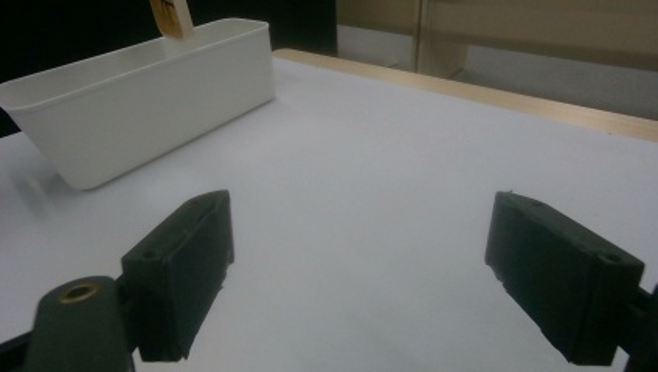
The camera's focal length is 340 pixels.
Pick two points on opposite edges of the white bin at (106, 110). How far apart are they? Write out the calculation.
Physical size ≈ 25.4 cm
Edges: (32, 139), (270, 70)
Size in pixels = √((270 - 32)² + (139 - 70)²) = 248 px
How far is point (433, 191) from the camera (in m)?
0.290
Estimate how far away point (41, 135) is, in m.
0.290
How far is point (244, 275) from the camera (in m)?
0.238
